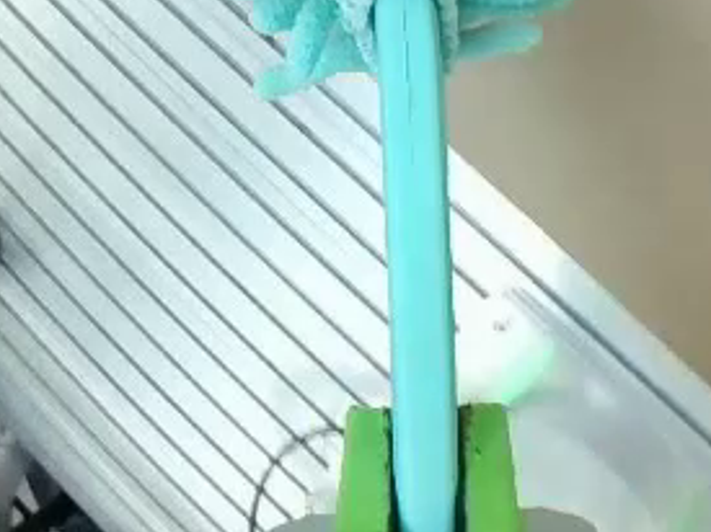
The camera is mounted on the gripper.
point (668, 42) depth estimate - 14 inches.
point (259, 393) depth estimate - 25 inches.
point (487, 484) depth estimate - 5 inches.
